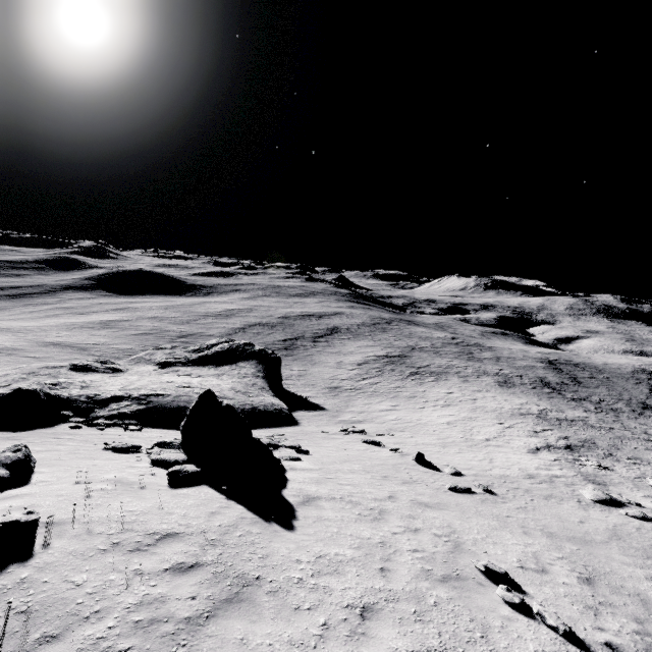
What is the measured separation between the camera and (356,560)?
7062 millimetres

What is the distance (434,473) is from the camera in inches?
593

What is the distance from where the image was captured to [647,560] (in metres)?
9.49

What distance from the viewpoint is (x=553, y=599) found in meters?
7.03

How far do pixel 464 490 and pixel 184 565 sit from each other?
10.9 m

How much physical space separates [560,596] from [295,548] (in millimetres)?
5932

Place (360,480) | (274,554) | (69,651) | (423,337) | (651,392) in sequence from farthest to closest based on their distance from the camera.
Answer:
(423,337)
(651,392)
(360,480)
(274,554)
(69,651)

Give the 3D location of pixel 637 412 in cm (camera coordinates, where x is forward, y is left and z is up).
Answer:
(4122, -3935, -1088)

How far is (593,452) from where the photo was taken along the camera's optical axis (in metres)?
23.4

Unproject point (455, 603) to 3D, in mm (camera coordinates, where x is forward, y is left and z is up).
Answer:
(6285, -2504, -5352)

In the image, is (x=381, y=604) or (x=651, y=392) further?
(x=651, y=392)

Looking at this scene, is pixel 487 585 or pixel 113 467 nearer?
pixel 487 585

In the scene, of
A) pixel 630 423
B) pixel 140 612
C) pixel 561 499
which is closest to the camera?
pixel 140 612

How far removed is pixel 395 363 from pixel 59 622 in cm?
5203

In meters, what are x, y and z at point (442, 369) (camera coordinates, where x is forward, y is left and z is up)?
(51.53, -18.44, -6.84)

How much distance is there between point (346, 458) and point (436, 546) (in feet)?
25.9

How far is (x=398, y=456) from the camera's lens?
17.7 meters

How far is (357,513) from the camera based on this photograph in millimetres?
9312

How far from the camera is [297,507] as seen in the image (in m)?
9.00

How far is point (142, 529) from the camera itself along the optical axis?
6.76 metres

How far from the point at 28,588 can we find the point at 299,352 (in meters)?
53.5

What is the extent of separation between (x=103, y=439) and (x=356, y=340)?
55.3m

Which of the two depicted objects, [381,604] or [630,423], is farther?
[630,423]
